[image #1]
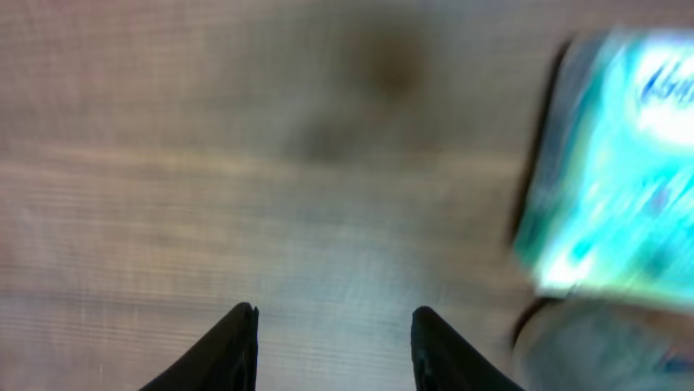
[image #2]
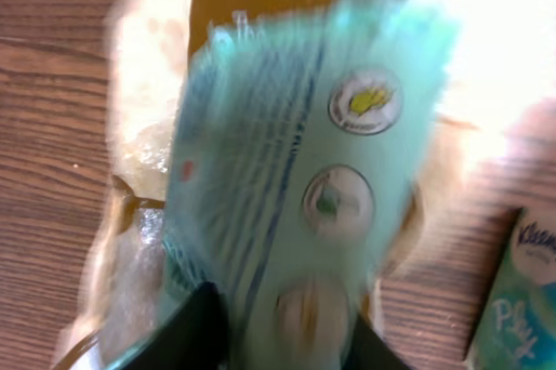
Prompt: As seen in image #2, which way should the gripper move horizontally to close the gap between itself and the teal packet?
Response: Right

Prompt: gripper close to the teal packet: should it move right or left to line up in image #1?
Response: Right

